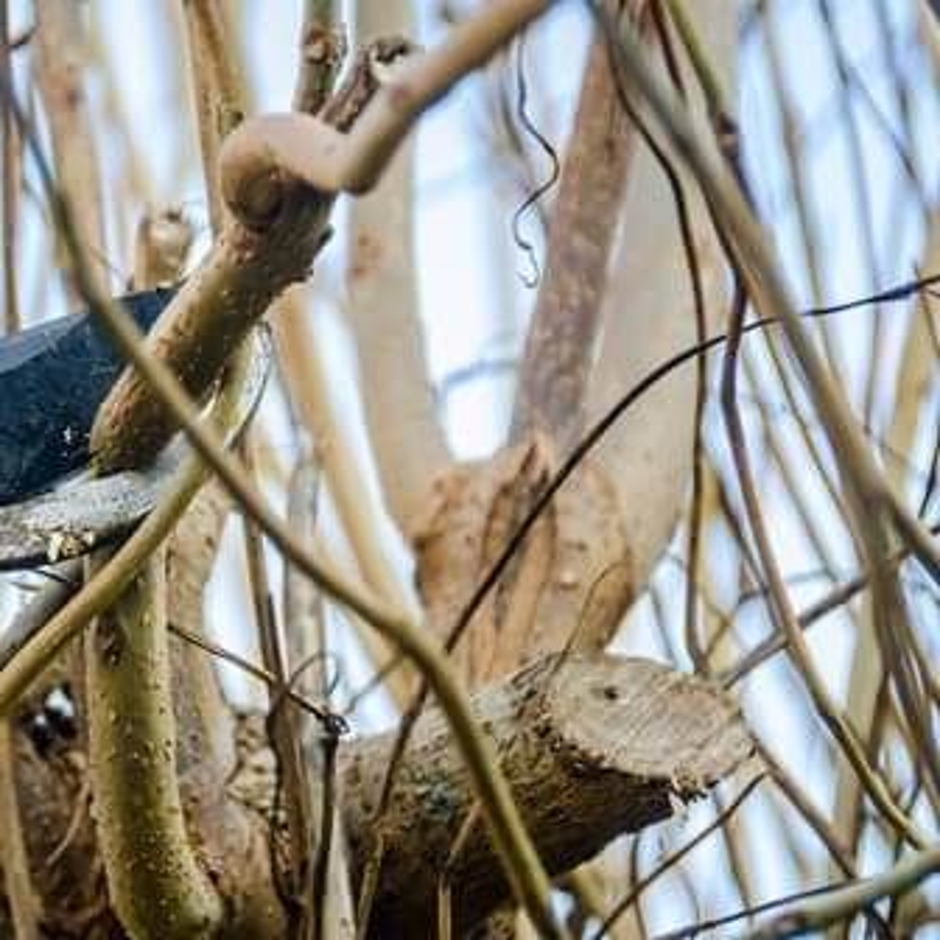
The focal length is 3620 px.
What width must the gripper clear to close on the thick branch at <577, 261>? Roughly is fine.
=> 3 cm
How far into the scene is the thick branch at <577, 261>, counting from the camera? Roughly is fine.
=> 112 cm
